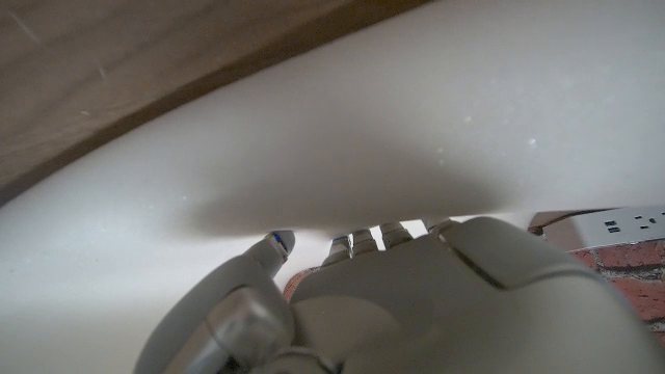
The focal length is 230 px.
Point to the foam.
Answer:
(436,114)

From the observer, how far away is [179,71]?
71mm
